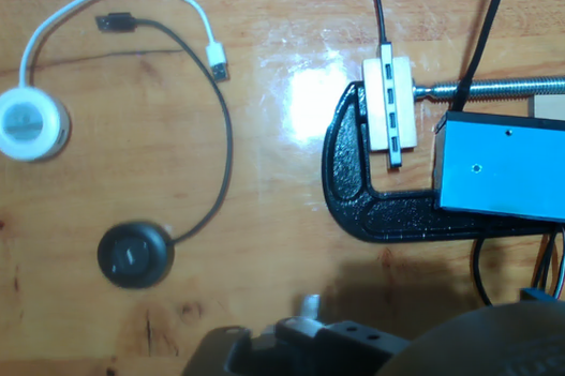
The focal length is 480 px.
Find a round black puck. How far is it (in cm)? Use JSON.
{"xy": [134, 251], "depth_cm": 40.9}
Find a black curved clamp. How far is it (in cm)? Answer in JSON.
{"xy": [384, 216], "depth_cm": 41.5}
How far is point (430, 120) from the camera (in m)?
0.425
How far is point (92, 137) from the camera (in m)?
0.426
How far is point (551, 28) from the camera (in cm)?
42.2
